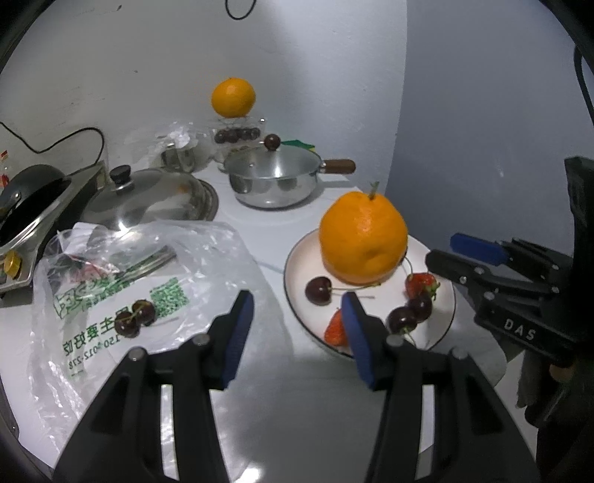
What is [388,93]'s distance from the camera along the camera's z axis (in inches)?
23.74

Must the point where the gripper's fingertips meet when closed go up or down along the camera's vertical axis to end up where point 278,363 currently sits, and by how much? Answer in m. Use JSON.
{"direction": "down", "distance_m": 0.074}

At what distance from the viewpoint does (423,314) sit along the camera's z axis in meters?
0.19

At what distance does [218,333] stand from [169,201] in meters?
0.30

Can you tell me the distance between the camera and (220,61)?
1.394 feet

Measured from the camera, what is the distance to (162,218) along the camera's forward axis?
296 mm

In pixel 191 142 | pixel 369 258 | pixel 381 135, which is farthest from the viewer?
pixel 381 135

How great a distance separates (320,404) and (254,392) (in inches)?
2.21

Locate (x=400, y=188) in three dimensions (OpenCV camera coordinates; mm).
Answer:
(263, -130, 523)

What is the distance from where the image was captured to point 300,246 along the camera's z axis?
0.25m

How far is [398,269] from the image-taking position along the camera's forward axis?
0.26 m

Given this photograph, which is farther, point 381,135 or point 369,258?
point 381,135

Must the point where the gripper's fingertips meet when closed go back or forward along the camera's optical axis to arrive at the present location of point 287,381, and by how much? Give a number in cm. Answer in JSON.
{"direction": "forward", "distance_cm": 3.6}

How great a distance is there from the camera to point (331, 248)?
21.6 centimetres

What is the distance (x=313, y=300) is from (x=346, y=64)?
0.67 m

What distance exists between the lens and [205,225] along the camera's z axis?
0.732 ft

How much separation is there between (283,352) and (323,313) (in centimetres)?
5.4

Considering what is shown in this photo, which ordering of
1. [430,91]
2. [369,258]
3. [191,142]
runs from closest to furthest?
[369,258]
[430,91]
[191,142]

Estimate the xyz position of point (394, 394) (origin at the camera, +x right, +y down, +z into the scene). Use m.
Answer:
(0.028, 0.044, 0.050)

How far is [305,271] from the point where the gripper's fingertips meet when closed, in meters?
0.12

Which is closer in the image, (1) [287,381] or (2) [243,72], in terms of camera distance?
(1) [287,381]

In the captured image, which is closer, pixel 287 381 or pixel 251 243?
pixel 287 381

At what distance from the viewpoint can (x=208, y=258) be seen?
0.668 feet

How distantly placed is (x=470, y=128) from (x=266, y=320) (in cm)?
44.9

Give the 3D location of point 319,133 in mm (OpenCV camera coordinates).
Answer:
(72, -325, 639)

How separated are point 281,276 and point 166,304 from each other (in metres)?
0.14

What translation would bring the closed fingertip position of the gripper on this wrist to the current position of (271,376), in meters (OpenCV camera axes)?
(-0.021, 0.082, 0.039)
